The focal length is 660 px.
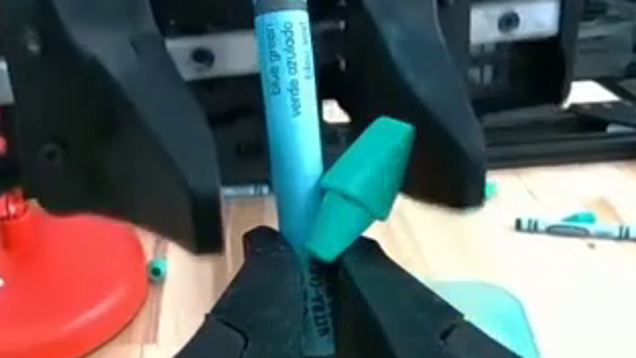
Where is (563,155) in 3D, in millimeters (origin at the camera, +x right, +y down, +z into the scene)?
(206, -20, 574)

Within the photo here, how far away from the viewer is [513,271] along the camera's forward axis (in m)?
0.446

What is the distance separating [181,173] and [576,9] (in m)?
0.128

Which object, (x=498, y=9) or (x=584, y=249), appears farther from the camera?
(x=584, y=249)

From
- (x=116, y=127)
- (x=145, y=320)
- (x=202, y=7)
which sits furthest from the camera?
(x=145, y=320)

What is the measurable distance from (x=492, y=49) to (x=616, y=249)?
0.329 m

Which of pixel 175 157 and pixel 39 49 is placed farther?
pixel 39 49

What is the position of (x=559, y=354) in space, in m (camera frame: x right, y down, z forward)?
(0.133, 0.097, 0.380)

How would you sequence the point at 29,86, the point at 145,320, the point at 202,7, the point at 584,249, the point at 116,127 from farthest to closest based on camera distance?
the point at 584,249 → the point at 145,320 → the point at 202,7 → the point at 29,86 → the point at 116,127

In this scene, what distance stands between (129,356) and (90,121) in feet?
0.898

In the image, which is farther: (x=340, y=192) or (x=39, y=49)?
(x=39, y=49)

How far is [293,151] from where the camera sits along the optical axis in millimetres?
102

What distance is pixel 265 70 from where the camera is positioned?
0.338ft

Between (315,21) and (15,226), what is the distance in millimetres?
314

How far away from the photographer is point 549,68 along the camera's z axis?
185mm

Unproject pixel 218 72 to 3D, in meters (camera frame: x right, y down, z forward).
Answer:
(-0.025, -0.027, 0.161)

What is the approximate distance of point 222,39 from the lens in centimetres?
15.8

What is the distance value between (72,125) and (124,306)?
27.3 cm

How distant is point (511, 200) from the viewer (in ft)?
1.717

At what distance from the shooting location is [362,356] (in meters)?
0.080

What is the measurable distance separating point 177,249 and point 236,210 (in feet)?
0.209

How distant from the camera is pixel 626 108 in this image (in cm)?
62.3

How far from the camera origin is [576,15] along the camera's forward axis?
0.581 feet
